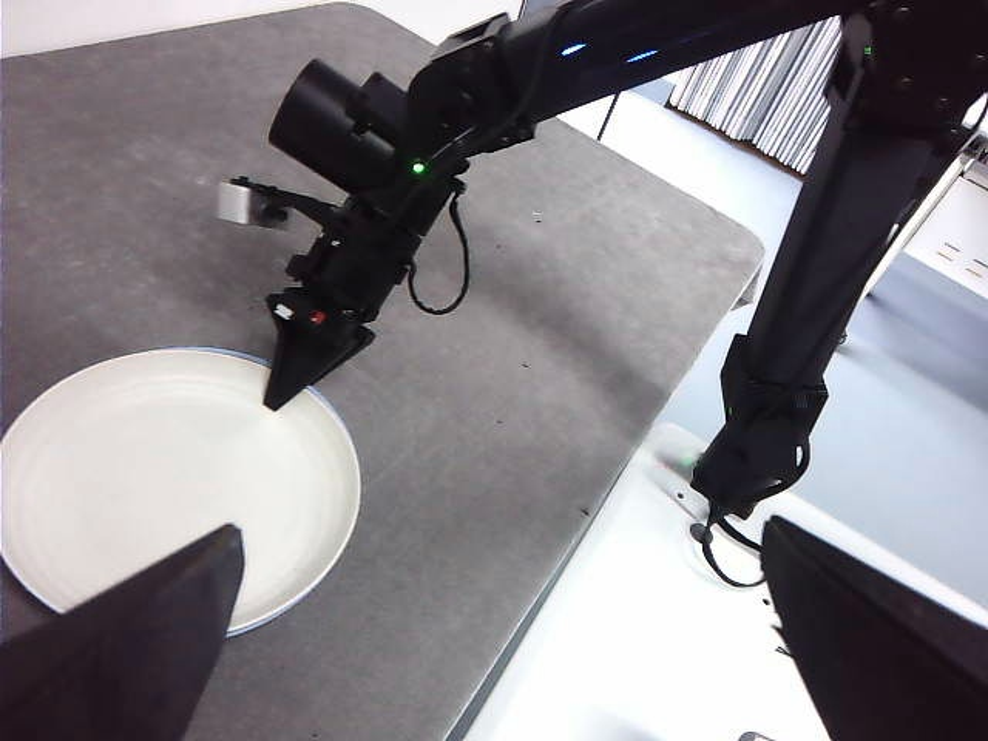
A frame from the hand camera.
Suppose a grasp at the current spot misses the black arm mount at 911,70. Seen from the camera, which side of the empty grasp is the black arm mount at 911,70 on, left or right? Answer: right
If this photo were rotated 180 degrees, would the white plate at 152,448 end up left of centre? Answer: no
